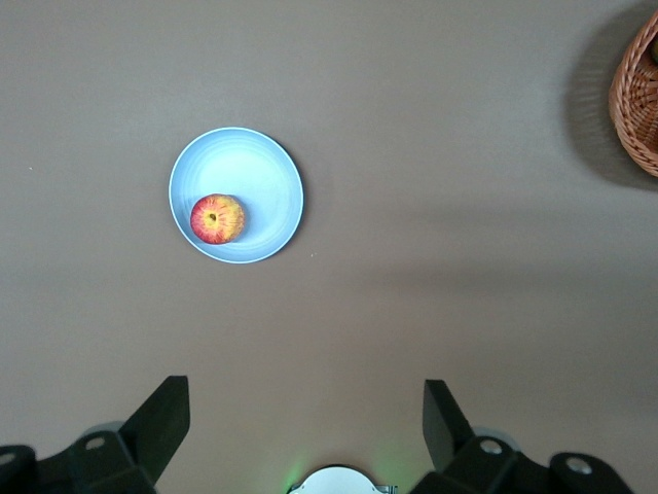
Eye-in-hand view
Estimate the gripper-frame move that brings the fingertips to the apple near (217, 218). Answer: 15.0cm left, 7.4cm up and 39.7cm forward
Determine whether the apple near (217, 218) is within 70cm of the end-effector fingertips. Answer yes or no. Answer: Yes
